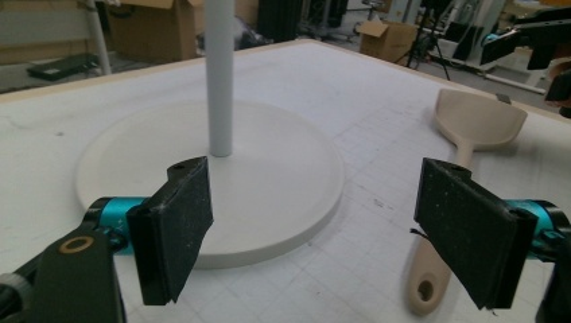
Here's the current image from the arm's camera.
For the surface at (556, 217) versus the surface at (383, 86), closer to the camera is the surface at (556, 217).
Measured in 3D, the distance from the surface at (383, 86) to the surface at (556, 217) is 17.4 inches.
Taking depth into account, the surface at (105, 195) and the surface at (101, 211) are 5.2 inches apart.
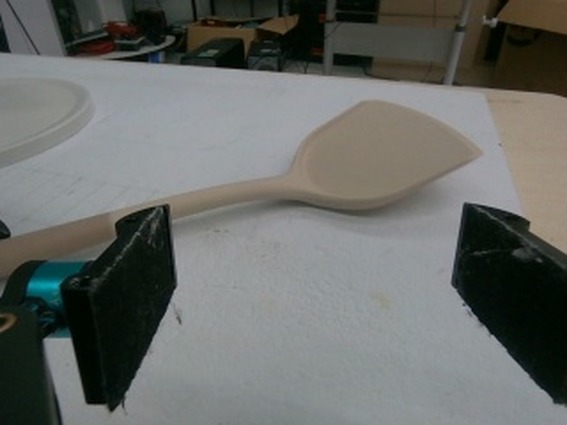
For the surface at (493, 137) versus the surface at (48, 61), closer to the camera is the surface at (493, 137).
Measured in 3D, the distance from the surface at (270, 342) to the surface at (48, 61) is 21.7 inches.
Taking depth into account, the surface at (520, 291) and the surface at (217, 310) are 4.6 inches apart.
